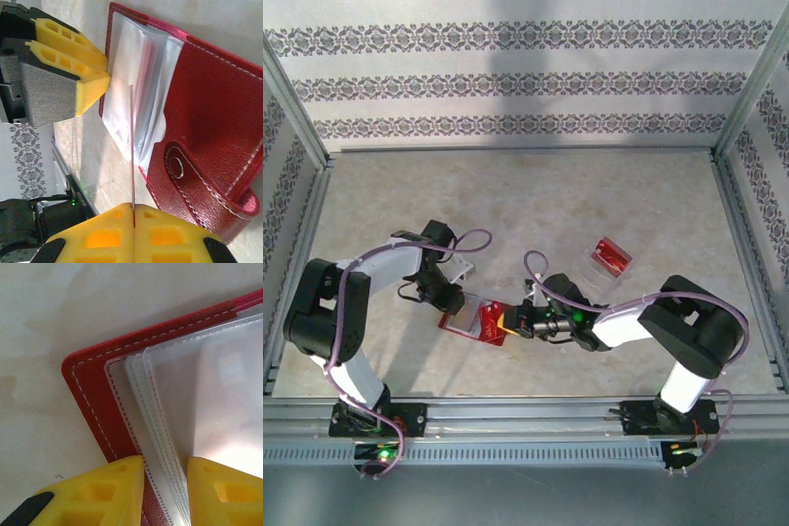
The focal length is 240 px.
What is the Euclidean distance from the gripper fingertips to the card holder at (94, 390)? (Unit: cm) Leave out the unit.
4.1

